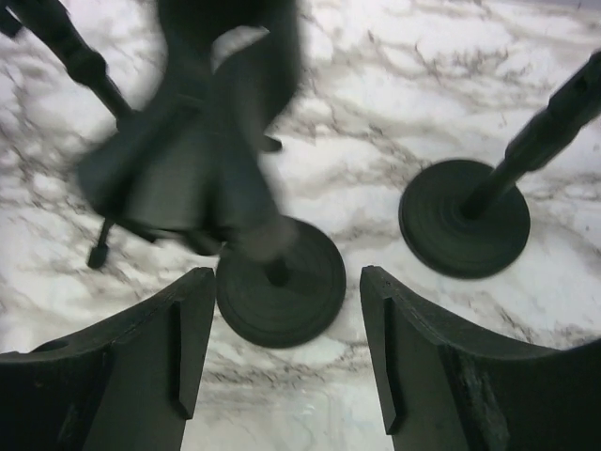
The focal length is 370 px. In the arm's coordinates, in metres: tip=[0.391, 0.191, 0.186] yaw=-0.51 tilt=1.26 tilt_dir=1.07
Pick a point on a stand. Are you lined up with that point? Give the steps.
Stand: pixel (280, 303)
Spot straight below the gripper: (287, 276)
Gap right in the image: about -0.018 m
Gap up in the image: about 0.018 m, ignoring height (the point only appears below the landing spot because of the viewpoint)
Image right, in the arm's axes = (cos(yaw), sin(yaw)) = (cos(-0.51), sin(-0.51)) = (0.873, -0.488)
Image up, in the arm's axes = (-sin(yaw), cos(yaw)) = (0.488, 0.873)
Move = gap right * image right + gap up * image up = -0.018 * (0.873, -0.488) + 0.018 * (0.488, 0.873) = (-0.007, 0.024) m
New position = tip + move = (0.391, 0.191) + (-0.007, 0.024) = (0.384, 0.215) m
Length of the move = sqrt((-0.007)^2 + 0.024^2) = 0.025 m
Lined up (within 0.02 m)? 0.025 >= 0.02, so no
